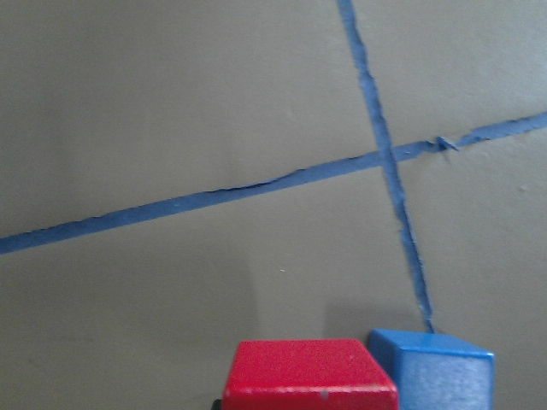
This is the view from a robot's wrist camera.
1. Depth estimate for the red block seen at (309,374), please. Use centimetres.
12.9 cm
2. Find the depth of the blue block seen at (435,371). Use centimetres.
18.7 cm
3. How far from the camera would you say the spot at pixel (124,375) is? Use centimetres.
23.1 cm
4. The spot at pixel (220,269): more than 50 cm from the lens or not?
no
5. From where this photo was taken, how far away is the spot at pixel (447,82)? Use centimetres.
26.3 cm
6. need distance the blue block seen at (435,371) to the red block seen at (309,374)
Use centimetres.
9.0 cm
